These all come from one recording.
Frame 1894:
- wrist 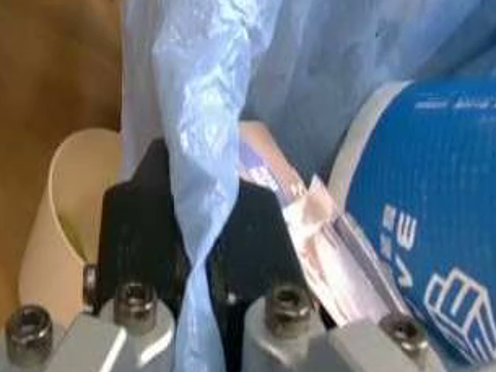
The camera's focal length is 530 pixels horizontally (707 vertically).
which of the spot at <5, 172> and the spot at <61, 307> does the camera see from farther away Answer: The spot at <5, 172>
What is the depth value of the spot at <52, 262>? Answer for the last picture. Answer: 76 cm
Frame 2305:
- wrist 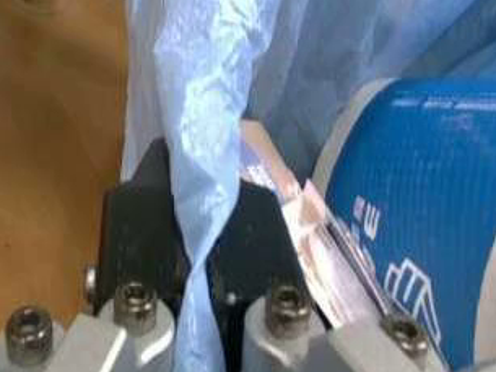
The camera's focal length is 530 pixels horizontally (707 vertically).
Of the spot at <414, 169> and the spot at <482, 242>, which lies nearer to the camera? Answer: The spot at <482, 242>
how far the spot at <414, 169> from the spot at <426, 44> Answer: 5 cm
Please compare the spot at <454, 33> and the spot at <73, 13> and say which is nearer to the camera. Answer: The spot at <454, 33>
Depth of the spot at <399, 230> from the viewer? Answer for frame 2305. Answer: 16 cm
